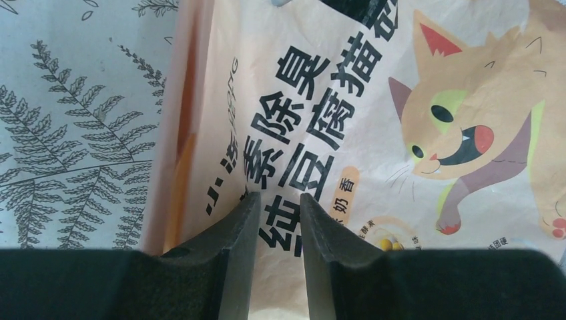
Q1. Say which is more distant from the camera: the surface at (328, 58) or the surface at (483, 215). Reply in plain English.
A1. The surface at (483, 215) is farther.

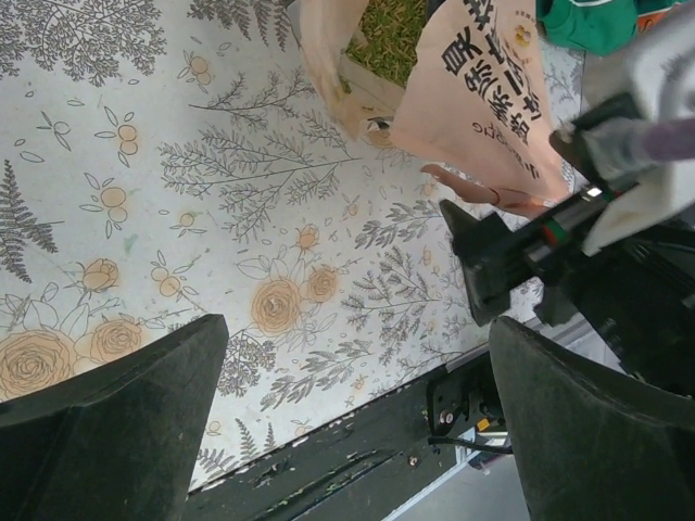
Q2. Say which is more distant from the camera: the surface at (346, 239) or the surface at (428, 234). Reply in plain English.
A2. The surface at (428, 234) is farther.

